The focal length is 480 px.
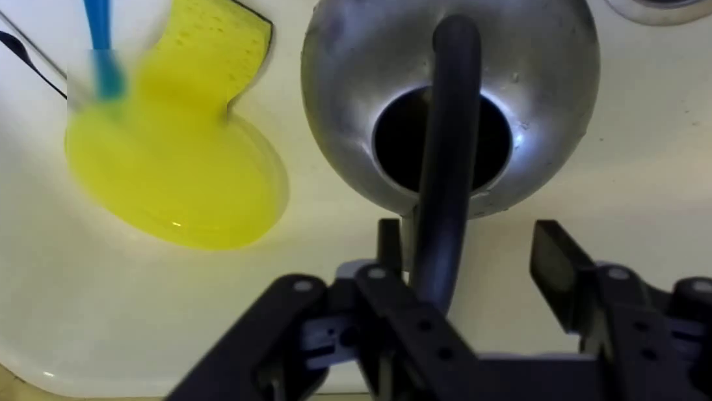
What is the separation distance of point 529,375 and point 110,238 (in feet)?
1.669

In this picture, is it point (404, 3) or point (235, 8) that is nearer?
point (404, 3)

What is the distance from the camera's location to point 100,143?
43.2 centimetres

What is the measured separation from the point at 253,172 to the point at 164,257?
0.168 meters

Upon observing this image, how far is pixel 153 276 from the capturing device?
1.725 ft

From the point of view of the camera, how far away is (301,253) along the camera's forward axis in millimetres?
517

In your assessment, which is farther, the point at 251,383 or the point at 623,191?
the point at 623,191

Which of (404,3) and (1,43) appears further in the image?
(1,43)

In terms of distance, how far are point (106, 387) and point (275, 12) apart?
380 millimetres

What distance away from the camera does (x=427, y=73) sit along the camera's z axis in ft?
0.698

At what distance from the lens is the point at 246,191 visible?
1.480 feet

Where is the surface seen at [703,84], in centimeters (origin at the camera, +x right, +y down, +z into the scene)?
(25.3, -8.5, 33.6)

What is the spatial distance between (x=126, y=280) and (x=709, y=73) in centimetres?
55.8

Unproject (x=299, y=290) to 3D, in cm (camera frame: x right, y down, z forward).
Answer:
(-1.4, 2.2, 11.6)

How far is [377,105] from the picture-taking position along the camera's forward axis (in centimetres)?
22.4

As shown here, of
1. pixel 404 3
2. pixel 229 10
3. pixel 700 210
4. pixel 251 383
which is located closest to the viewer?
pixel 251 383

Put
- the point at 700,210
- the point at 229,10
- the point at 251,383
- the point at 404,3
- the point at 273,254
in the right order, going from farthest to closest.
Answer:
the point at 273,254
the point at 700,210
the point at 229,10
the point at 404,3
the point at 251,383

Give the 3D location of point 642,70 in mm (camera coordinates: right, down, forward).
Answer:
(208, -94, 337)

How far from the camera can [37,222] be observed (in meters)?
0.465

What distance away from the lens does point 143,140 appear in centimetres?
42.9

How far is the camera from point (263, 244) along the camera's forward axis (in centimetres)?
51.1

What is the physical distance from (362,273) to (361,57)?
12.8 cm

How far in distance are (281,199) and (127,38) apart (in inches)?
7.26
